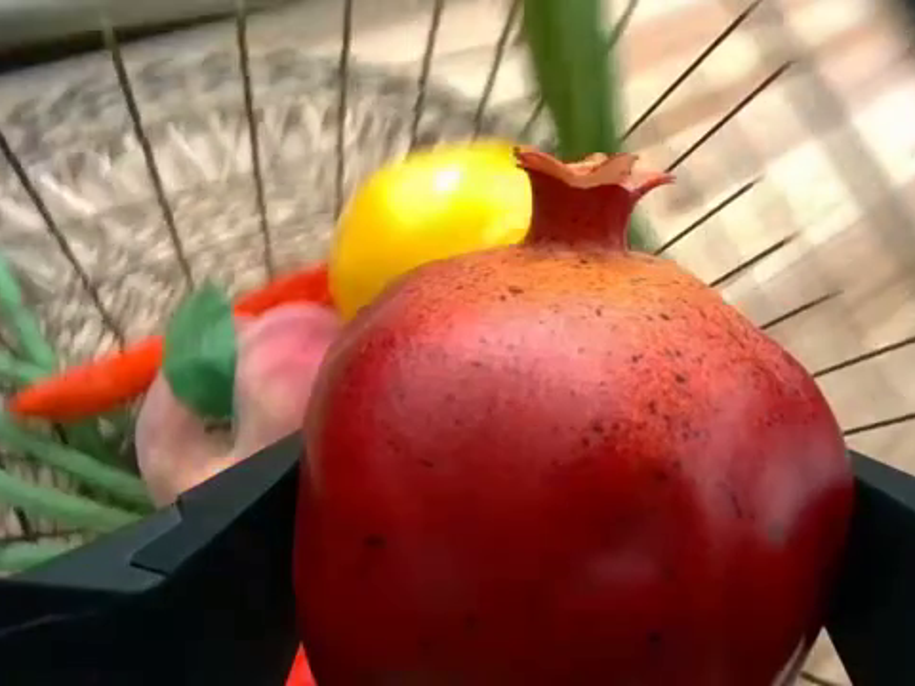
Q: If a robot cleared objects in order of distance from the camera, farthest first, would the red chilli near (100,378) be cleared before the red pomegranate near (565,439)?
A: yes
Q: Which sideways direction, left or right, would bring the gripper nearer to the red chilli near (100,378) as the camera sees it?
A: left
